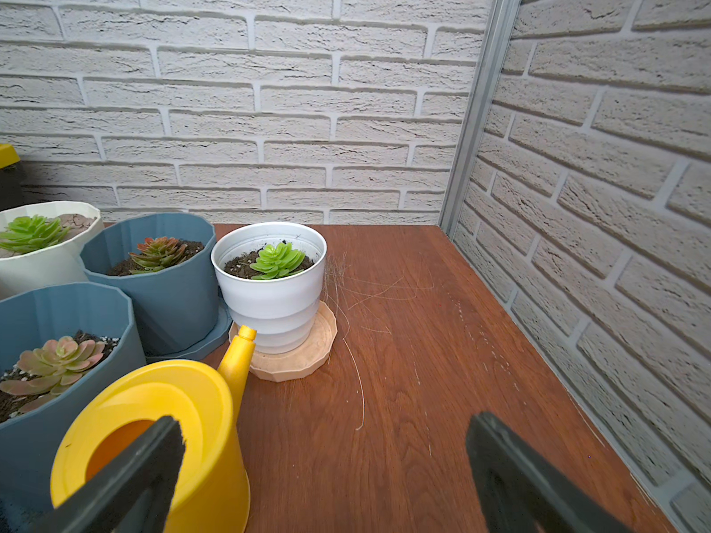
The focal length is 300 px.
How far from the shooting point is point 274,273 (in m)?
0.34

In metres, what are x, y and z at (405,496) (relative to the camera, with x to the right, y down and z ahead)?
(0.042, 0.189, 0.272)

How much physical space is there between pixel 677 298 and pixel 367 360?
31.6 centimetres

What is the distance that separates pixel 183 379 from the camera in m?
0.18

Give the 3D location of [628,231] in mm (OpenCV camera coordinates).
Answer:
(301, -37, 364)

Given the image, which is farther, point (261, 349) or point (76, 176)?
point (76, 176)

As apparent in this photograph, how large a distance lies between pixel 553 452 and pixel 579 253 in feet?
0.78

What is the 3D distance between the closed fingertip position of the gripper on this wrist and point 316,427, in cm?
24.3

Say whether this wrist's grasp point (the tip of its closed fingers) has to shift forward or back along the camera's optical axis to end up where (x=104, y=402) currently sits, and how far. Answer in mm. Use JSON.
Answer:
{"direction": "forward", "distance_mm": 69}

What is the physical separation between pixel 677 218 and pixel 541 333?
0.22 m

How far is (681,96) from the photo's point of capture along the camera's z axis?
31.4cm

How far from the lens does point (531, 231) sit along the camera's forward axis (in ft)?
1.66

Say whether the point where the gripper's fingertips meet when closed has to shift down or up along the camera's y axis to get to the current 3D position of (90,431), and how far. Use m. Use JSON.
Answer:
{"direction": "down", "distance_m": 0.036}

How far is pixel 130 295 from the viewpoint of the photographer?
10.63 inches

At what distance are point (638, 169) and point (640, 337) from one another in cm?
16.9

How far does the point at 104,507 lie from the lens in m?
0.06

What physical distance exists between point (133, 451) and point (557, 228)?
52.6 centimetres

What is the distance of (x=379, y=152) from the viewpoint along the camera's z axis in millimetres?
637

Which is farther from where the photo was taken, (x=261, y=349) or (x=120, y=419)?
(x=261, y=349)

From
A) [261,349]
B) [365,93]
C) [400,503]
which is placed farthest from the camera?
[365,93]

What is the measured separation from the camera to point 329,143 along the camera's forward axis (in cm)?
61.3

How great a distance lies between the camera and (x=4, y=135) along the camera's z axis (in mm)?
481

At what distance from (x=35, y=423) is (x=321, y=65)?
59.1 centimetres

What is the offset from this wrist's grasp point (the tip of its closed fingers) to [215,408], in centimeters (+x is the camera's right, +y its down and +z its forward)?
(-7.1, 2.6, 6.8)

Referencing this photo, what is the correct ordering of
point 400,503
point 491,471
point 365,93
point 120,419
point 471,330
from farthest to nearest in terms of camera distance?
point 365,93
point 471,330
point 400,503
point 120,419
point 491,471

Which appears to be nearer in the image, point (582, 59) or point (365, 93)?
point (582, 59)

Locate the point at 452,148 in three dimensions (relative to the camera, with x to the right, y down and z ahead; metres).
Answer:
(0.202, -0.236, 0.659)
